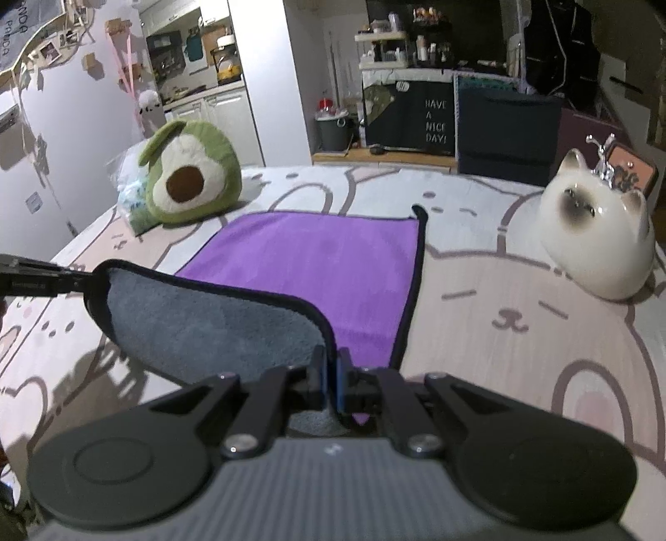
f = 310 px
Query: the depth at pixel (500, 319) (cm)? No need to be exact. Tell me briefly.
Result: The distance from the camera to pixel (500, 319) is 25 centimetres.
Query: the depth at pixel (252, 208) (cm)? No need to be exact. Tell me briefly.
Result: The distance from the camera to pixel (252, 208) is 47 centimetres.
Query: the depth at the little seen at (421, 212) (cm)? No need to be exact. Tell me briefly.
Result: The distance from the camera to the little seen at (421, 212) is 39 centimetres.
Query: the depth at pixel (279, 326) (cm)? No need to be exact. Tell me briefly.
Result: The distance from the camera to pixel (279, 326) is 16 centimetres.
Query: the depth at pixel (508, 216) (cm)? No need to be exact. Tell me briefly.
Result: The distance from the camera to pixel (508, 216) is 36 centimetres.
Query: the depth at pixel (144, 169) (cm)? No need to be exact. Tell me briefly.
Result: The distance from the camera to pixel (144, 169) is 46 centimetres.
